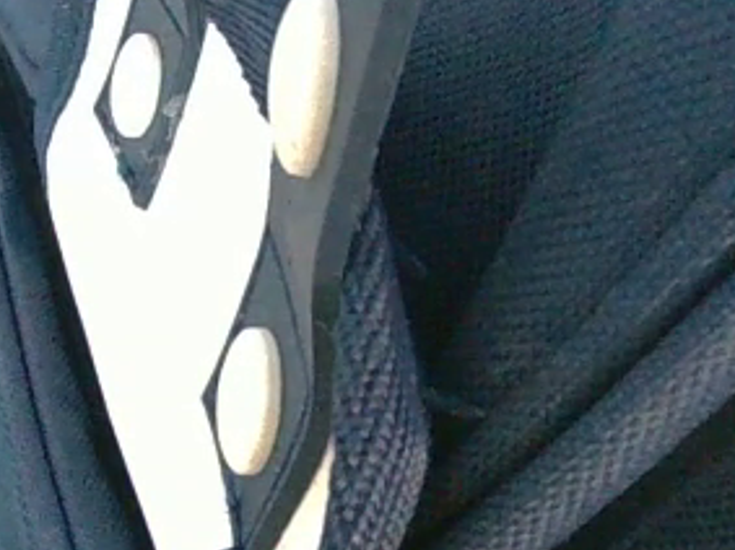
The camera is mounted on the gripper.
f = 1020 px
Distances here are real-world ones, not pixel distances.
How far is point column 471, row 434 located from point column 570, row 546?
The distance is about 1.5 cm.

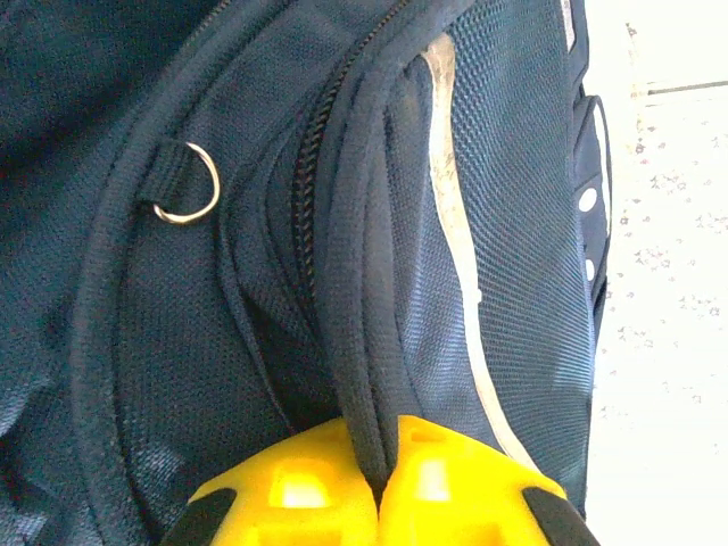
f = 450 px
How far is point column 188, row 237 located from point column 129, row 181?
The distance is about 1.5 cm.

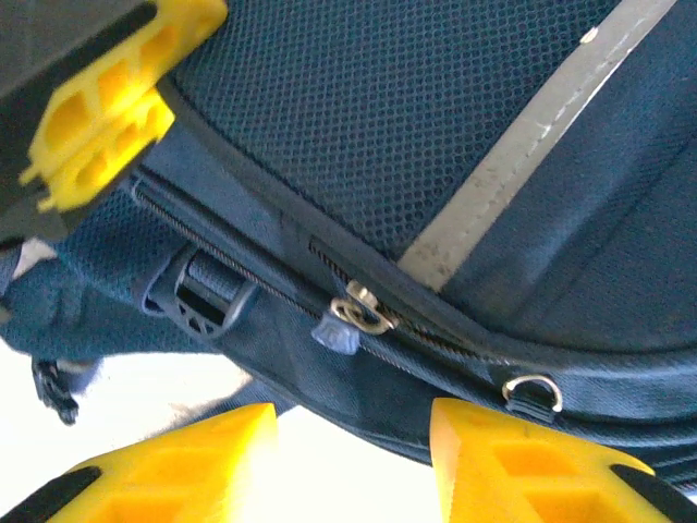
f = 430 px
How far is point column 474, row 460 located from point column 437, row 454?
The distance is about 2.5 cm.

